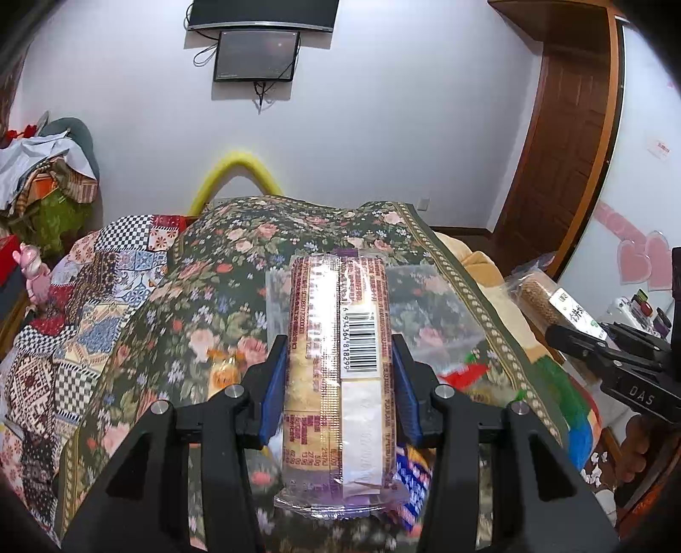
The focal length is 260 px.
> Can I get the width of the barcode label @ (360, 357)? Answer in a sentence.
The width across the barcode label @ (360, 357) works out to 1.5 cm.
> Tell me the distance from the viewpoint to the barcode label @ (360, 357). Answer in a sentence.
The distance between the camera and the barcode label @ (360, 357) comes out to 9.4 cm.
